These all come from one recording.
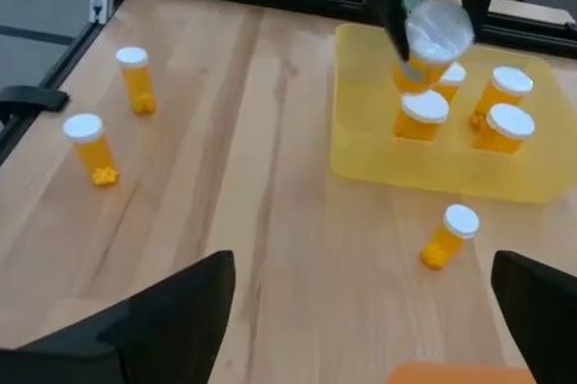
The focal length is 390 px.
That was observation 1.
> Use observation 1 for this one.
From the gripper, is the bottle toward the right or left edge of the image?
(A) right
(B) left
A
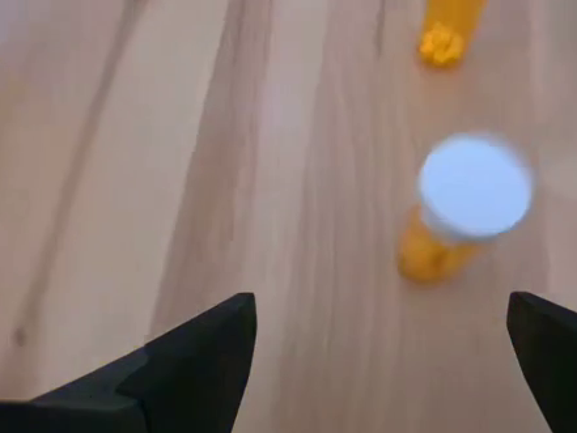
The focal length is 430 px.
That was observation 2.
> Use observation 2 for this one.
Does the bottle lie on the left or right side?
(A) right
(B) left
A
